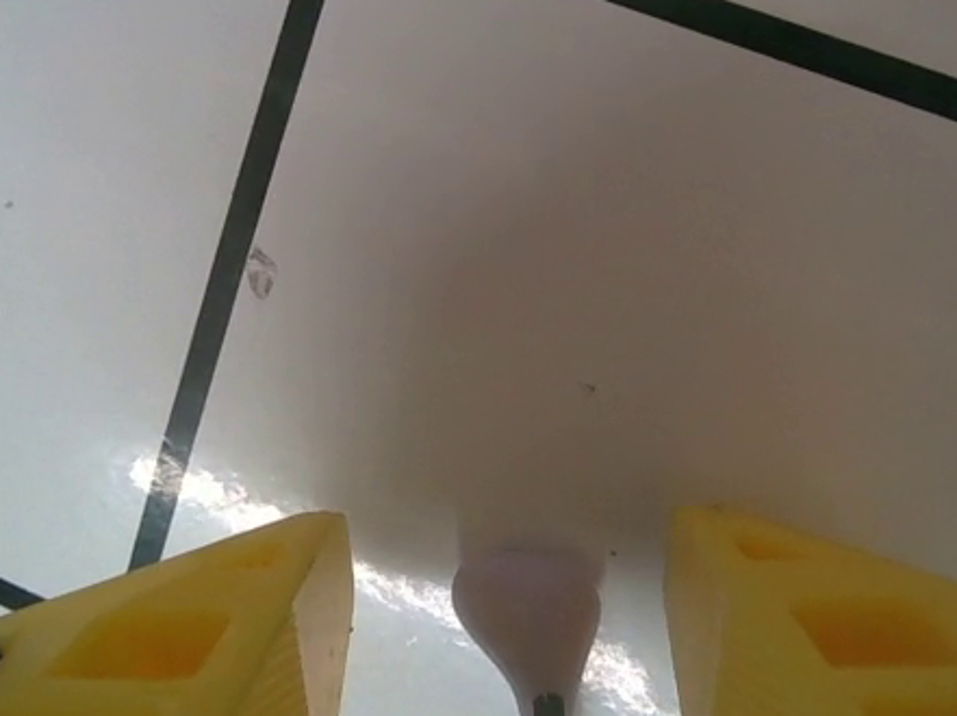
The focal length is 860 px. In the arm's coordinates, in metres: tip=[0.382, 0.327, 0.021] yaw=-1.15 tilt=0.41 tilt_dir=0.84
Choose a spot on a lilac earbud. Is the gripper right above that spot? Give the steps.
Lilac earbud: pixel (530, 615)
Where the gripper would land: (517, 524)
Error right in the picture: about 0.001 m
Error up in the picture: about -0.010 m
Picture right, in the arm's axes = (cos(yaw), sin(yaw)) = (cos(-1.15), sin(-1.15)) = (0.408, -0.913)
Picture up, in the arm's axes = (-sin(yaw), cos(yaw)) = (0.913, 0.408)
Move = error right * picture right + error up * picture up = 0.001 * (0.408, -0.913) + (-0.010) * (0.913, 0.408) = (-0.009, -0.005) m
Target = tip + move = (0.382, 0.327) + (-0.009, -0.005) = (0.373, 0.322) m
Distance to move = sqrt((-0.009)^2 + (-0.005)^2) = 0.010 m
Lined up (within 0.02 m)? 0.010 < 0.02, so yes
